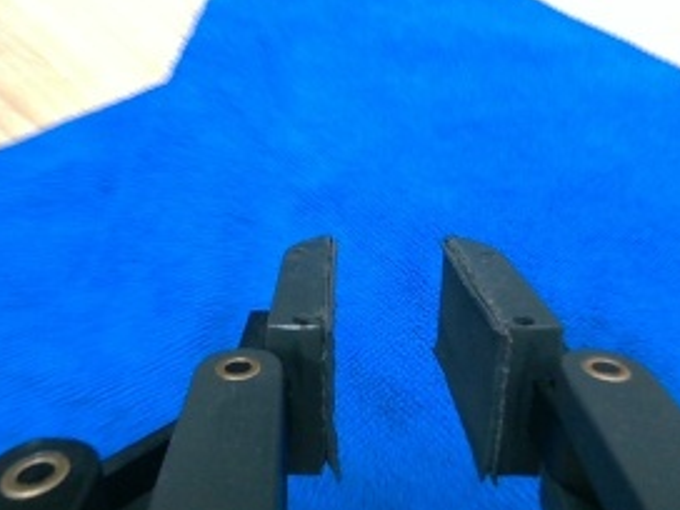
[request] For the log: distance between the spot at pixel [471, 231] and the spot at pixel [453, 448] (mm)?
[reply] Best guess: 70 mm.
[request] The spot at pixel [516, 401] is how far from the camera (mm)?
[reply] About 76 mm.
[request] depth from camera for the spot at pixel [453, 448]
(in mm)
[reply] About 141 mm from the camera.
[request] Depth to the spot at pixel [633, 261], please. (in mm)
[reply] 168 mm from the camera.
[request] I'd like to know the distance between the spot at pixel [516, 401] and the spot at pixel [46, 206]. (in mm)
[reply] About 180 mm, straight-line.
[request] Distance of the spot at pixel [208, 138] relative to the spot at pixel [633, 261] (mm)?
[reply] 153 mm or so.
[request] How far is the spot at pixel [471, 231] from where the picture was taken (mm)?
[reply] Around 178 mm.
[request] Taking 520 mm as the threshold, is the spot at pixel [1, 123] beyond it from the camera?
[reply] Nope.
